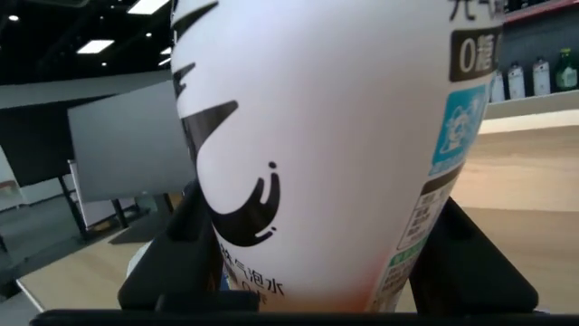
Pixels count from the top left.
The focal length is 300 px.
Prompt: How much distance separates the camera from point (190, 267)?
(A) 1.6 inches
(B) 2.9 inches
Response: B

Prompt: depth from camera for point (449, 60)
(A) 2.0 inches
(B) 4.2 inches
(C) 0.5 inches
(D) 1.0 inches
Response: A

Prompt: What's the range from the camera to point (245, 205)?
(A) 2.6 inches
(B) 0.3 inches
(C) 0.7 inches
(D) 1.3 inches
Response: A

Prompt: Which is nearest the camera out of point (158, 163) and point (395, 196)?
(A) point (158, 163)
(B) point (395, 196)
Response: B

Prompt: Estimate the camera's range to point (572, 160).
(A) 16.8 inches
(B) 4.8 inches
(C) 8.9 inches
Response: A

